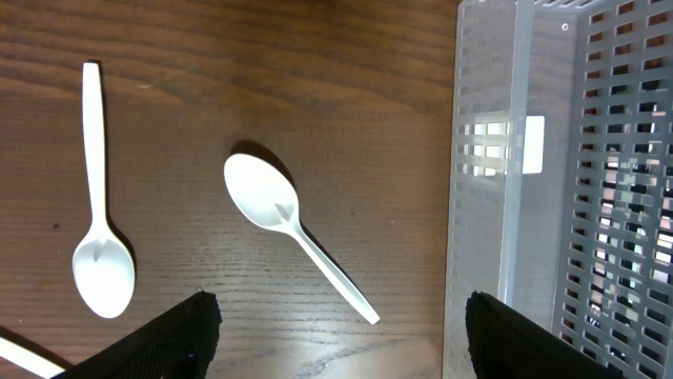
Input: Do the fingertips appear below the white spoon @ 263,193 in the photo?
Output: Yes.
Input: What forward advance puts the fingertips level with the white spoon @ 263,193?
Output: 13.7 centimetres forward.
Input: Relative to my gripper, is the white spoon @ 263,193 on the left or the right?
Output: I'd say left.
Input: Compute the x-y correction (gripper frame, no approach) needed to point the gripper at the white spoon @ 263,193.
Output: It's 5.1 centimetres left and 3.2 centimetres down in the gripper's frame.
